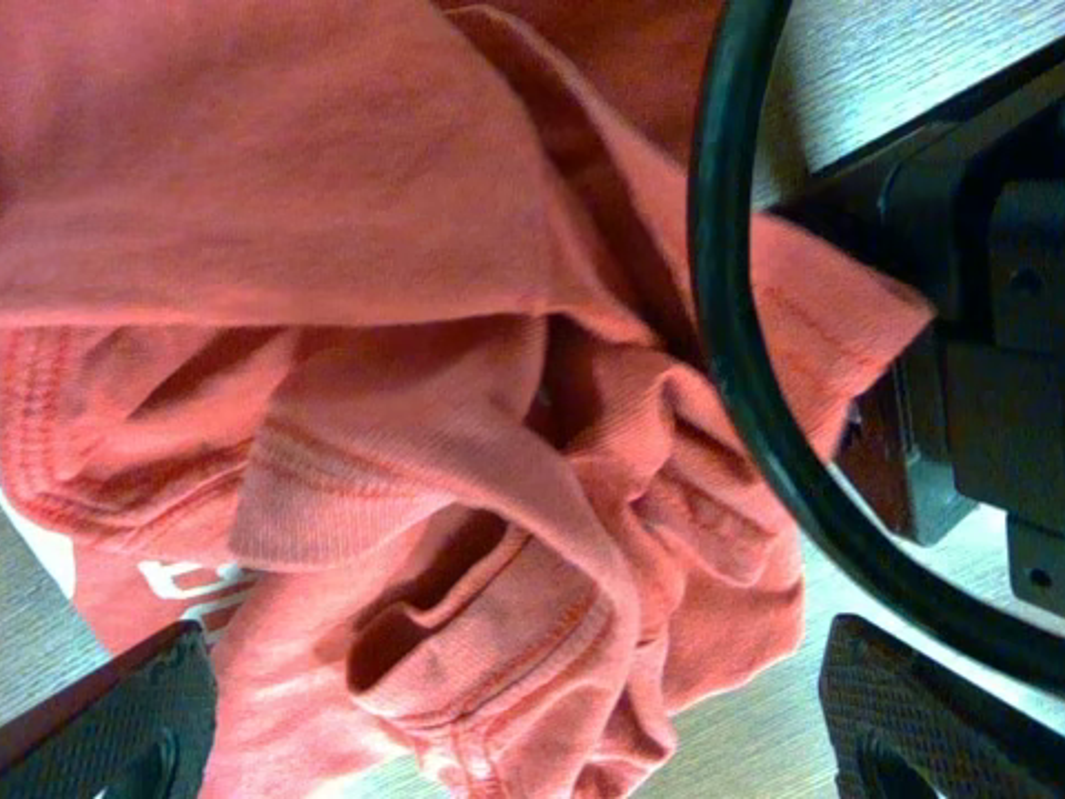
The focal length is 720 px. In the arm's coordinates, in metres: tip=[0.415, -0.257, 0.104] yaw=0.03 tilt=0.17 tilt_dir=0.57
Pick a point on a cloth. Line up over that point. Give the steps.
Cloth: pixel (391, 498)
Spot straight below the gripper: (481, 478)
Offset right in the image ~ -0.018 m
Offset up in the image ~ -0.003 m
Image right, in the arm's axes = (cos(yaw), sin(yaw)) = (cos(0.03), sin(0.03)) = (1.000, 0.030)
Image up, in the arm's axes = (-sin(yaw), cos(yaw)) = (-0.030, 1.000)
Move = offset right * image right + offset up * image up = -0.018 * (1.000, 0.030) + (-0.003) * (-0.030, 1.000) = (-0.018, -0.004) m
New position = tip + move = (0.415, -0.257) + (-0.018, -0.004) = (0.397, -0.261) m
Distance to move = sqrt((-0.018)**2 + (-0.004)**2) = 0.018 m
Lined up before moving (within 0.02 m)? 0.018 < 0.02, so yes
